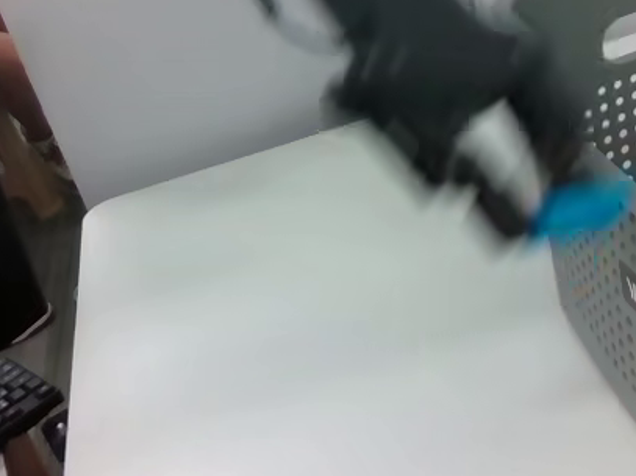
Relative to the camera, the grey wall located at column 132, row 19 sits at a depth of 801 millimetres.
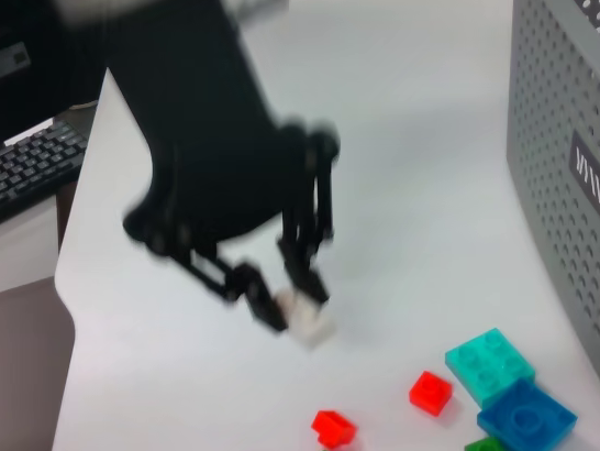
Relative to the camera, pixel column 159, row 342 sits at a depth of 387 millimetres.
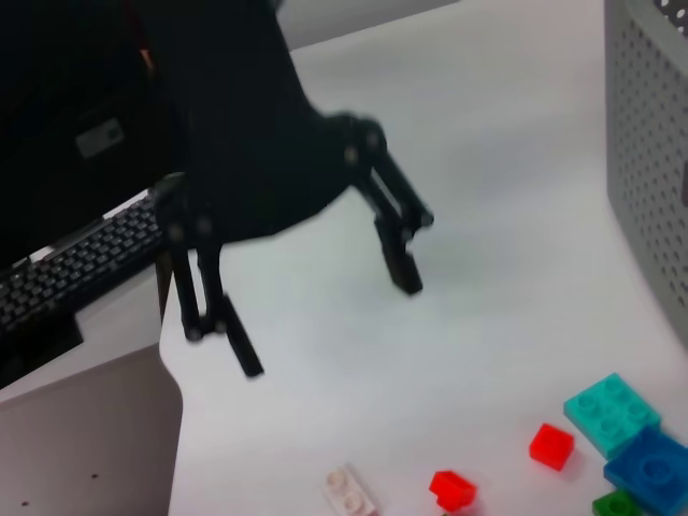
Relative to the camera, the keyboard located at column 76, row 268 sits at a depth of 857 millimetres.
